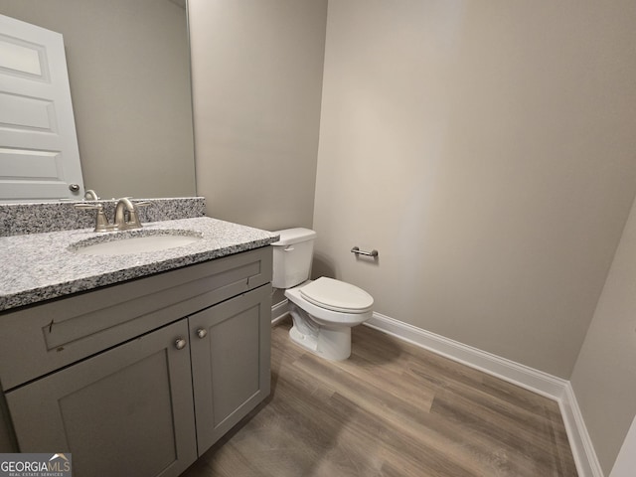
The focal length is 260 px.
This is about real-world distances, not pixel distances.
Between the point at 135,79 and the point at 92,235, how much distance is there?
67 cm

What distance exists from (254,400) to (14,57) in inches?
59.9

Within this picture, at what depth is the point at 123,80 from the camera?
3.50ft

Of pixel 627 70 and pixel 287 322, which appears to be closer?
pixel 627 70

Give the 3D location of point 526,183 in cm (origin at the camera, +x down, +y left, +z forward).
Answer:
(-29, -110, 140)

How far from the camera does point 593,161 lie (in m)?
1.24

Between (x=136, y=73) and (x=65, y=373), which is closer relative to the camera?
(x=65, y=373)

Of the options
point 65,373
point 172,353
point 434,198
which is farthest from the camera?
point 434,198

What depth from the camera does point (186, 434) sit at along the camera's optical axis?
92 cm

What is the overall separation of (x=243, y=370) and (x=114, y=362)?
0.52m

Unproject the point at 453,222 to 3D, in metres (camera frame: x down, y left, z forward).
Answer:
(-0.10, -0.84, 1.63)

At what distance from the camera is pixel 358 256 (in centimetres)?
207

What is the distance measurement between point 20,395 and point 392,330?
1.90 metres

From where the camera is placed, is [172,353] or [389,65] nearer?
[172,353]

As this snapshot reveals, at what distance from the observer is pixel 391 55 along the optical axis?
1.68 metres

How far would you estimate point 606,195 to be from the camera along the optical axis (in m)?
1.24

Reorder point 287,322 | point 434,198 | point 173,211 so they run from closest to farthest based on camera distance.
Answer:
point 173,211
point 434,198
point 287,322

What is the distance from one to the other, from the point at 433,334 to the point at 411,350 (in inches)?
7.3

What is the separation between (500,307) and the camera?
5.14 ft

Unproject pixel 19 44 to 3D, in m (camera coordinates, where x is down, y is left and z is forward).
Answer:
(-0.62, 0.95, 0.84)

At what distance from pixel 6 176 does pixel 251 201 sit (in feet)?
3.31

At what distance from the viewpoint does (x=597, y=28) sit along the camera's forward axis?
3.83 feet

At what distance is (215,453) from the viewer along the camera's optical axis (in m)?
1.10
